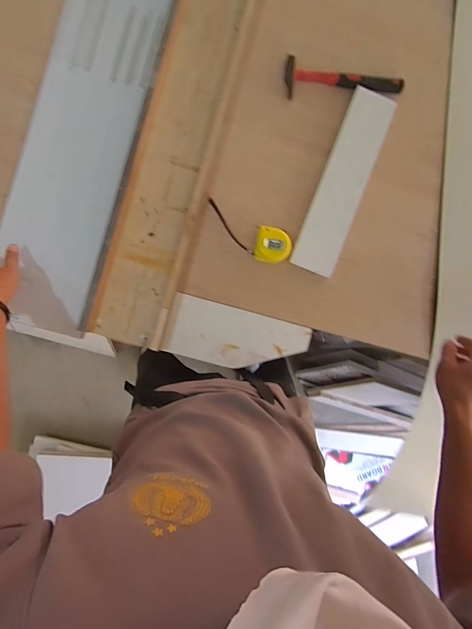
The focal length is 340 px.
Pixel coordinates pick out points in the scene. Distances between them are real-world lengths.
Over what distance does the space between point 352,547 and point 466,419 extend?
35.4cm

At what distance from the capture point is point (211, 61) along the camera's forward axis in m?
0.650

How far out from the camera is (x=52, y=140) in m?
0.655

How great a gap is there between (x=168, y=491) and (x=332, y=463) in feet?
4.800

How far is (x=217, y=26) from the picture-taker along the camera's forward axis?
64.9cm

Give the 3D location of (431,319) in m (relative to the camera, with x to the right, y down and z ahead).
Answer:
(0.405, 0.011, 0.700)

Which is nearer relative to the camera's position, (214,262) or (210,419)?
(210,419)

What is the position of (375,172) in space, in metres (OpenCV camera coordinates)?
(0.304, -0.310, 0.738)

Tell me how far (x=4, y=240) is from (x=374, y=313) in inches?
30.47

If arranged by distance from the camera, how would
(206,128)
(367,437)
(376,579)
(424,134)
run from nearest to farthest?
(376,579) < (206,128) < (424,134) < (367,437)

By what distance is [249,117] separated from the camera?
2.295 ft

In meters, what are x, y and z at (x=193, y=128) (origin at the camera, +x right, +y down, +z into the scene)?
(-0.083, -0.362, 0.657)

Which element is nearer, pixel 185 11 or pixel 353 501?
pixel 185 11

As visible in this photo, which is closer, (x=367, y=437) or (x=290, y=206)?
(x=290, y=206)

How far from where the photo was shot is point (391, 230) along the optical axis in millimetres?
746

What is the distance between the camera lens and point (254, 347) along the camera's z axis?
27.23 inches

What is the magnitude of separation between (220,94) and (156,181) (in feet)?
0.682

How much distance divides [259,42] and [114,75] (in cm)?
29.6

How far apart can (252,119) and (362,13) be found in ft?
1.354

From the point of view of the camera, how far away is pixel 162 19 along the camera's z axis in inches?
26.89

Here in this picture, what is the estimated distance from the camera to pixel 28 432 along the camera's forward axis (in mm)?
1464

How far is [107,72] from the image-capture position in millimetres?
675

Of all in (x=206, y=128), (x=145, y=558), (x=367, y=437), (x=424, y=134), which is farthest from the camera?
(x=367, y=437)
